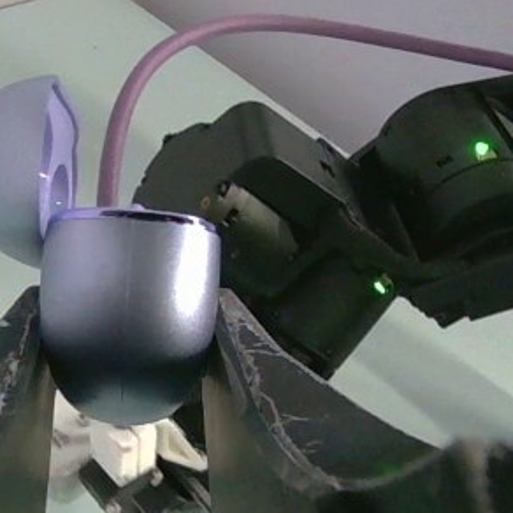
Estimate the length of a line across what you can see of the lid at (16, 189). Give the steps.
Physical span ~ 2.8 cm
Opposite edges: (16, 83), (16, 259)
Span in the image = 259 - 83 = 176 px
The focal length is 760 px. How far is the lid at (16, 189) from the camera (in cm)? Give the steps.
Distance from the camera = focal length * physical span / span in the image = 760 * 2.8 / 176 = 12.1 cm
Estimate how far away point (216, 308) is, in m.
0.119
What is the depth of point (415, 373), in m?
0.643
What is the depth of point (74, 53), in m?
0.820
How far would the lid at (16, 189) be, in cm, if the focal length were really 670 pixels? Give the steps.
Distance from the camera = focal length * physical span / span in the image = 670 * 2.8 / 176 = 10.7 cm
